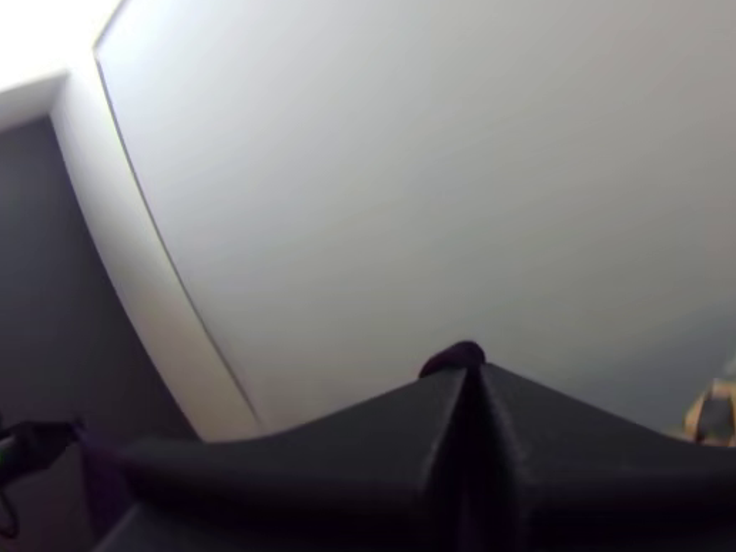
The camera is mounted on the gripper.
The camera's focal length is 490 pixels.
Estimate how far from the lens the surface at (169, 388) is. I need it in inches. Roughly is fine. 71
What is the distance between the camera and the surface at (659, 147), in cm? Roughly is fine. 56
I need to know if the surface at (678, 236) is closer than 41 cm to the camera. no
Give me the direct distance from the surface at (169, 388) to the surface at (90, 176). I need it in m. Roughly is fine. 0.85
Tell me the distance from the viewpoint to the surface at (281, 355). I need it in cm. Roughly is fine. 124
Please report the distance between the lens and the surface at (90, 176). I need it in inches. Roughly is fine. 59
